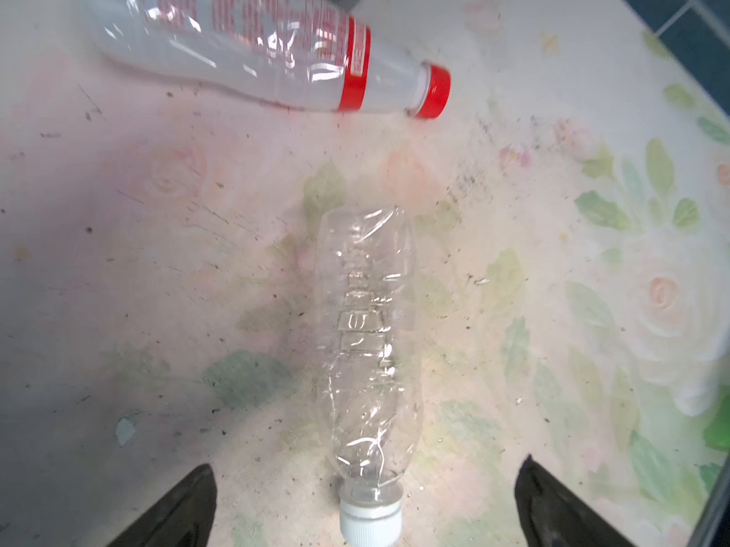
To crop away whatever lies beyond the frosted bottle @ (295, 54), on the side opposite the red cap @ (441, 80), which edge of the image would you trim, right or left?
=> left
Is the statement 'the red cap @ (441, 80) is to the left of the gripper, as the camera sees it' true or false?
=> false
